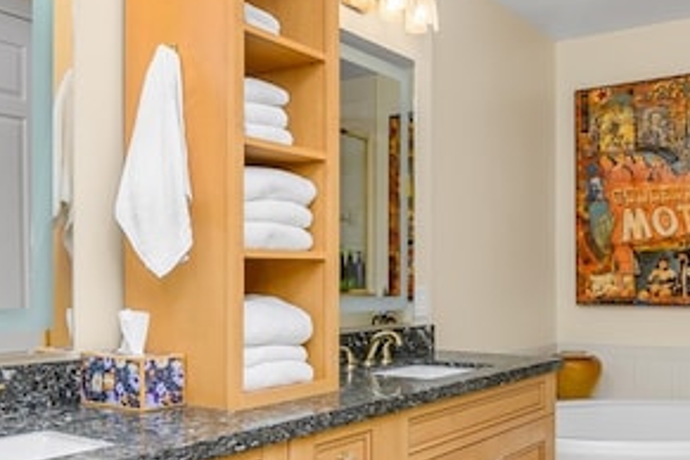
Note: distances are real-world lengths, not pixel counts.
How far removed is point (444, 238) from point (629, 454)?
3.58ft

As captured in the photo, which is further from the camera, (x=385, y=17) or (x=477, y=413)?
(x=385, y=17)

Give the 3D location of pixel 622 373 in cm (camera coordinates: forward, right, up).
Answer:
(397, 144, -74)

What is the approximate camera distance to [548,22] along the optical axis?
13.0 feet

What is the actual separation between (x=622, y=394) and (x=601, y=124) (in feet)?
4.61

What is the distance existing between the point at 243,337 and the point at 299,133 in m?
0.65

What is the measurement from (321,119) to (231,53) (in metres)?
0.40

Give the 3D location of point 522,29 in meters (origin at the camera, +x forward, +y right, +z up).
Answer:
(3.92, 0.88, 0.98)

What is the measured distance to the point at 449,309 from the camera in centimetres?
323

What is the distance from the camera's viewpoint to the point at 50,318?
179cm

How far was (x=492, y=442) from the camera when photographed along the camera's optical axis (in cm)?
227

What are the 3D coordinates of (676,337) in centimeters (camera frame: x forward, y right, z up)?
(386, 167, -54)

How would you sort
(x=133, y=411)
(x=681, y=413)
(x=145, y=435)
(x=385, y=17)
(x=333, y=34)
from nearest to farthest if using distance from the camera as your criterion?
(x=145, y=435) < (x=133, y=411) < (x=333, y=34) < (x=385, y=17) < (x=681, y=413)

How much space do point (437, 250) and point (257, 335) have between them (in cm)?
144

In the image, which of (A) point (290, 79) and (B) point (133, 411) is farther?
(A) point (290, 79)

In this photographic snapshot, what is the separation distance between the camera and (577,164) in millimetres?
4149

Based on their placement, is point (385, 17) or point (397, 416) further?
point (385, 17)

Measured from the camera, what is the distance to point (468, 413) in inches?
84.9

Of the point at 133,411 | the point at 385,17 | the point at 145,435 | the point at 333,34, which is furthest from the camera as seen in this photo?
the point at 385,17

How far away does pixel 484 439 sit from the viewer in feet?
7.34

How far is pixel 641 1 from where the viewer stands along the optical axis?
367 cm

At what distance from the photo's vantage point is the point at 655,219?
390 cm

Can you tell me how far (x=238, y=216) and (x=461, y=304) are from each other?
5.79 ft
